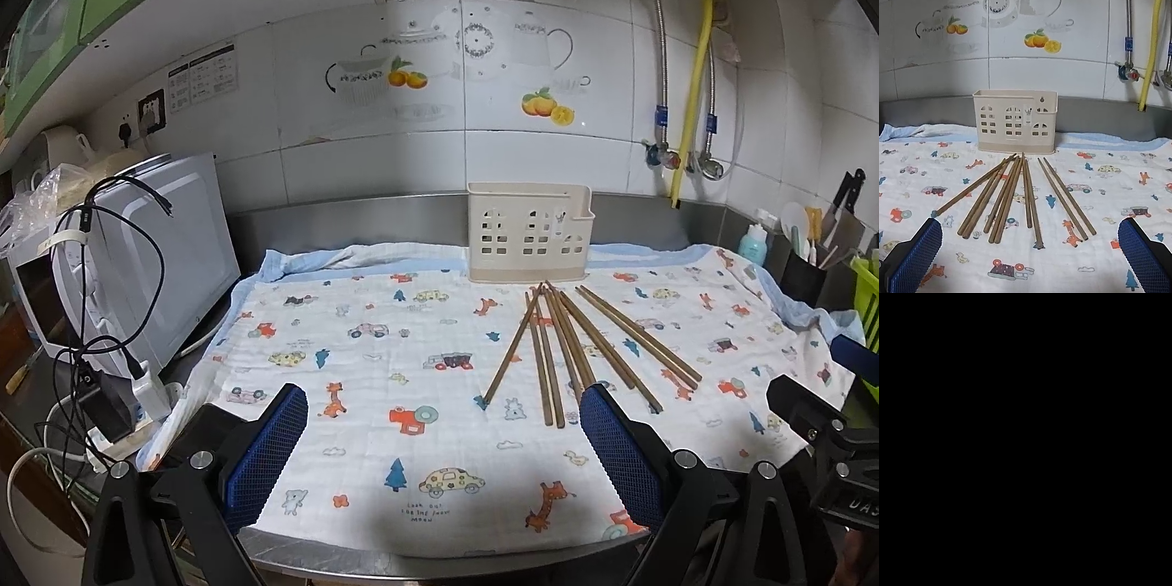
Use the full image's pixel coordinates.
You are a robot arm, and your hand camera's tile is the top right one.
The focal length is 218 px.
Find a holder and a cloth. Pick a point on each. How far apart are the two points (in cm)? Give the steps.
Holder: at (1015, 121), depth ≈ 49.2 cm
Cloth: at (1099, 272), depth ≈ 24.8 cm
Gap across the image ≈ 26.6 cm
Depth gap = 49.2 - 24.8 = 24.4 cm
Distance = √(gap across the image² + depth gap²) = √(26.6² + 24.4²) = 36.1 cm
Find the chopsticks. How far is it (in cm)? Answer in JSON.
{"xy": [1009, 197], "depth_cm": 38.1}
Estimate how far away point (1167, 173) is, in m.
0.449
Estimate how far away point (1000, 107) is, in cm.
47.9
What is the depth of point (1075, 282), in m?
0.238
